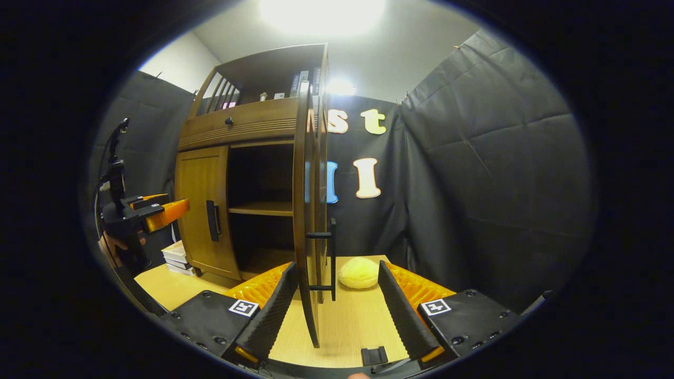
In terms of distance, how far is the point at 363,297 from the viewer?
1.670ft

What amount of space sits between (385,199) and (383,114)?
78.4 cm

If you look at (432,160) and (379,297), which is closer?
(379,297)

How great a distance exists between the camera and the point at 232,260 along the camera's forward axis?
43.1 cm

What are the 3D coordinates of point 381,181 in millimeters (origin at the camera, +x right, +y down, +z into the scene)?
(306, -89, 1164)

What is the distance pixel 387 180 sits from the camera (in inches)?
45.93

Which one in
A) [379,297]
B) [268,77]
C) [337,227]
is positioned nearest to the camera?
[379,297]

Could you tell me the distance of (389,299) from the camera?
98mm

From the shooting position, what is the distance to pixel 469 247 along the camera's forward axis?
1.797ft

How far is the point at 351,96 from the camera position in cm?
123.0

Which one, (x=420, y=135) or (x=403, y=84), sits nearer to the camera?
(x=420, y=135)

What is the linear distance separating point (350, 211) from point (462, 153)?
0.81 meters

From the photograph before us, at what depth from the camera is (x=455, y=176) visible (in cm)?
63.7

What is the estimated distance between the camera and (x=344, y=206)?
1160 millimetres

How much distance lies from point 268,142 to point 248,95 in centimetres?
69.8

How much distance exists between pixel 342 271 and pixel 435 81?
123.3 centimetres

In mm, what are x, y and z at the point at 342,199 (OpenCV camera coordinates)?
(27, 53, 1159)

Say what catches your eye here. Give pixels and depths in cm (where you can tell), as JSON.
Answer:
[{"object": "small black clip", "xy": [373, 355]}, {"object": "light wooden tabletop", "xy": [347, 326]}, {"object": "yellow plush ball", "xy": [359, 272], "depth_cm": 57.2}]
